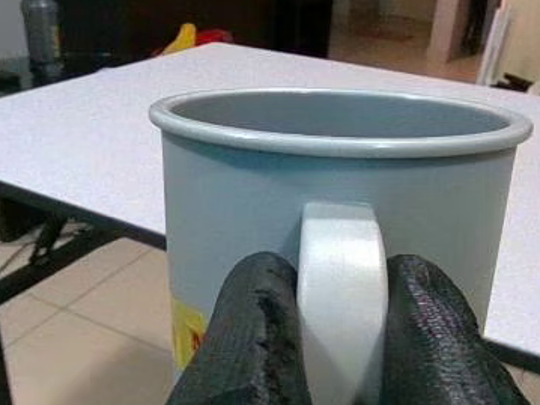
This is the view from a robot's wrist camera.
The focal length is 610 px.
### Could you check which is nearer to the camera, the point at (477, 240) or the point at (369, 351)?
the point at (369, 351)

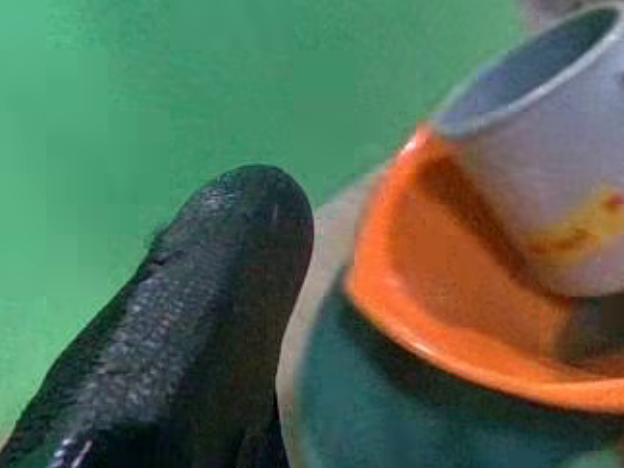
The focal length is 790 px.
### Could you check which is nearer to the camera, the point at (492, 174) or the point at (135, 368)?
the point at (135, 368)

